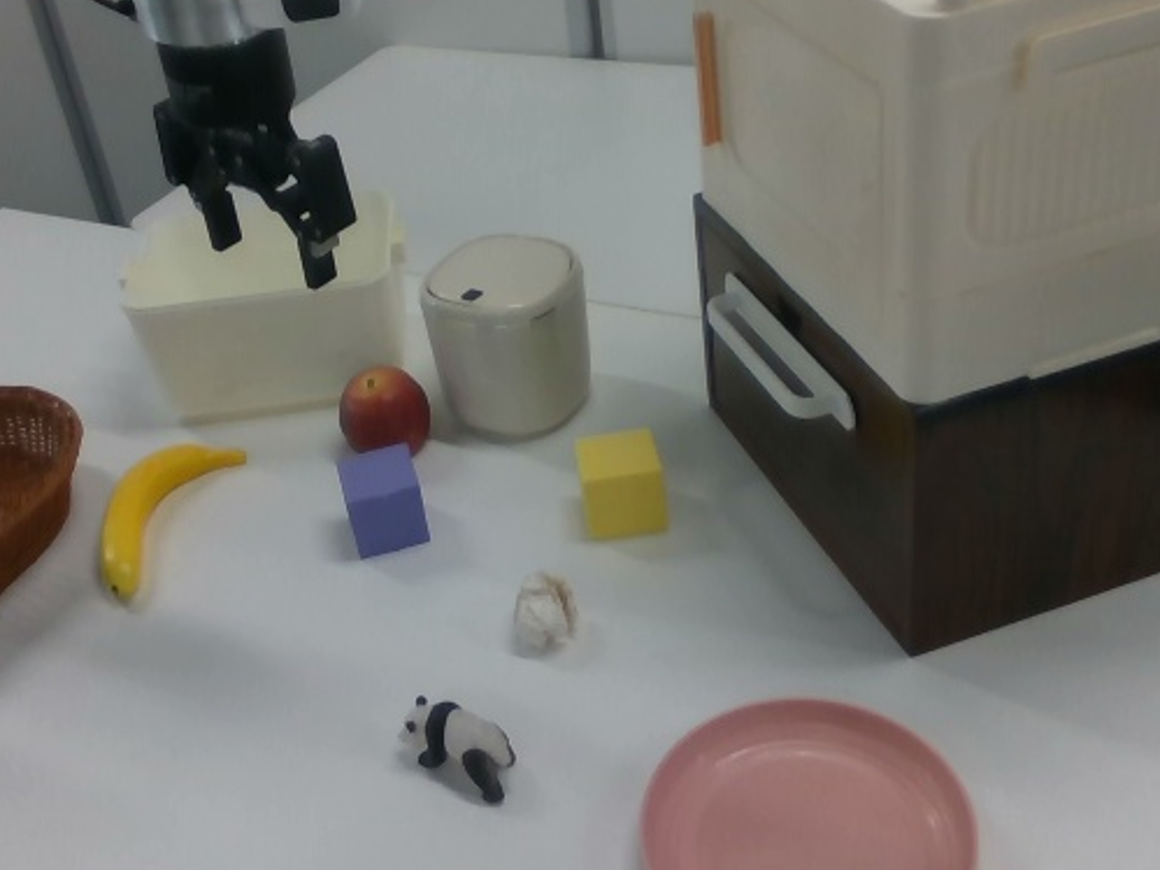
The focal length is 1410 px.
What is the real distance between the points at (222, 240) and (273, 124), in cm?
13.1
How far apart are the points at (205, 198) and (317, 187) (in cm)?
12.2
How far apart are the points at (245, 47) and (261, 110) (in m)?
0.037
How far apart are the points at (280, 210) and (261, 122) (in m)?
0.057
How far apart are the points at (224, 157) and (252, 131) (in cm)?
4.2
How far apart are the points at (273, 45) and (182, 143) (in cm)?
12.5
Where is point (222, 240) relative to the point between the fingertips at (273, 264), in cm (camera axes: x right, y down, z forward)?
-3.7, -1.7, 1.6
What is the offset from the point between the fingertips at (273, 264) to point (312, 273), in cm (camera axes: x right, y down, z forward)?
3.3, 0.9, -4.0
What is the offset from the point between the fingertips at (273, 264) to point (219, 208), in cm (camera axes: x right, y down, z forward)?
-3.7, -3.7, 0.6
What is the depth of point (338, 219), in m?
0.862
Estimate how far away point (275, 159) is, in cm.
85.1
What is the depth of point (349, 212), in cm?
86.5
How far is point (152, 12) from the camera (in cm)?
79.3
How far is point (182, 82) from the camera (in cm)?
82.3
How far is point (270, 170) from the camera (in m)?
0.860
